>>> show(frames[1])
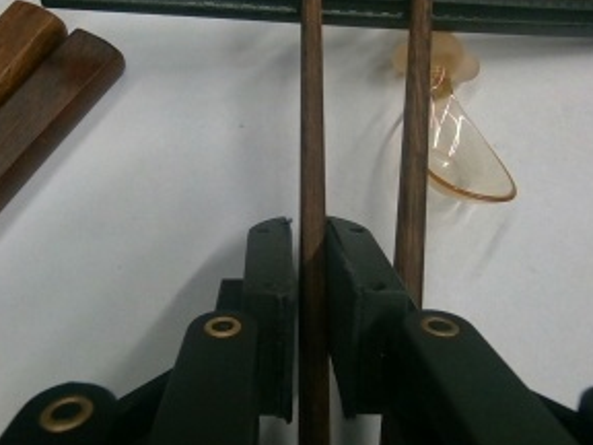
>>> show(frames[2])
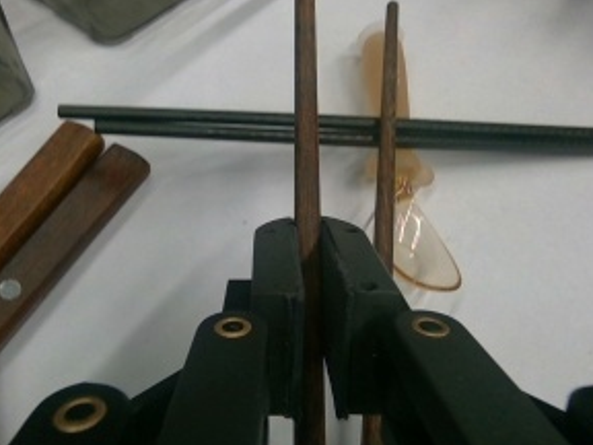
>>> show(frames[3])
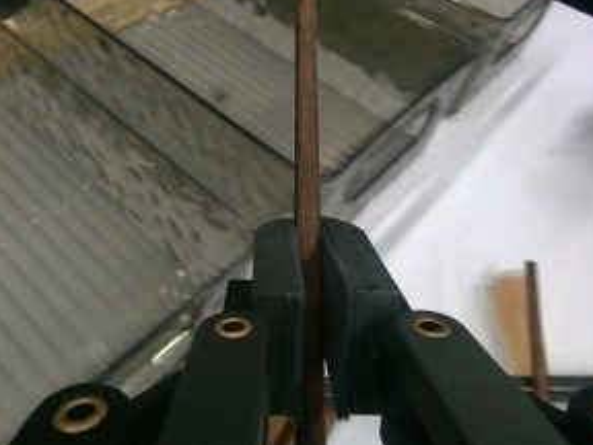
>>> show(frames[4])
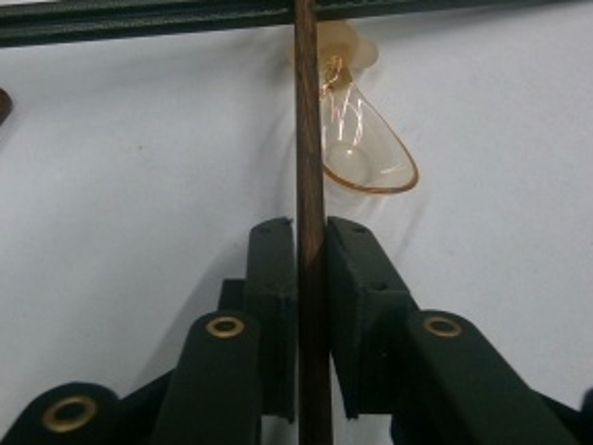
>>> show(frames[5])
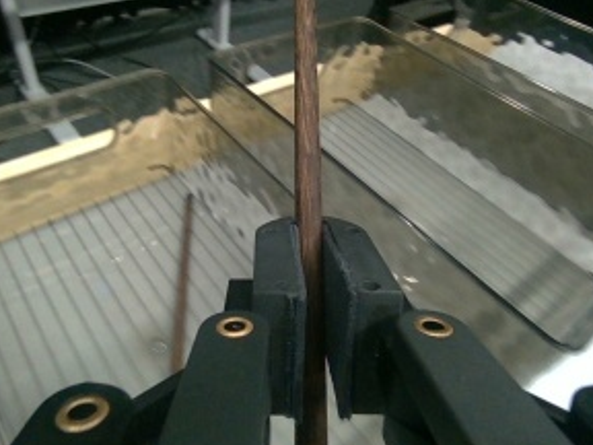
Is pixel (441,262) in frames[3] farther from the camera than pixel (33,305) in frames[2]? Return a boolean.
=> True
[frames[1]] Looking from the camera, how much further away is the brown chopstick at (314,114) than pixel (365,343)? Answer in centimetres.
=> Roughly 3.0 centimeters.
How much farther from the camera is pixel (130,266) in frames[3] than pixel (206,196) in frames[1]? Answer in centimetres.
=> 10.4 centimeters.
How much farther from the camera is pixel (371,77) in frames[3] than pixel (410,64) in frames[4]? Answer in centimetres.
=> 17.2 centimeters.
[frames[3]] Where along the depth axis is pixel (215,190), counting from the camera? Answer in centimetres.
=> Roughly 23.6 centimeters.
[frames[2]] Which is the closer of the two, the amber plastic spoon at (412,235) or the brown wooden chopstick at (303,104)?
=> The brown wooden chopstick.
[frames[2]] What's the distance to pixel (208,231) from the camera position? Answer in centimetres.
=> Roughly 15.7 centimeters.
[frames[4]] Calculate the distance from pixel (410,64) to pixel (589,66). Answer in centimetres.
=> Roughly 6.0 centimeters.
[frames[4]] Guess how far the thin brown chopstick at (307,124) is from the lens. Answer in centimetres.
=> Roughly 9.6 centimeters.
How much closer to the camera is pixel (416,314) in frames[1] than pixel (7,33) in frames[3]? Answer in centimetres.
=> 13.9 centimeters.
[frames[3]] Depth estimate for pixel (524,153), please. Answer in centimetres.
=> Roughly 33.7 centimeters.
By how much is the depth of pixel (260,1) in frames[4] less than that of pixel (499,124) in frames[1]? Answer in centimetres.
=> 3.7 centimeters.
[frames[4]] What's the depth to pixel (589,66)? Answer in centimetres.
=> Roughly 15.4 centimeters.
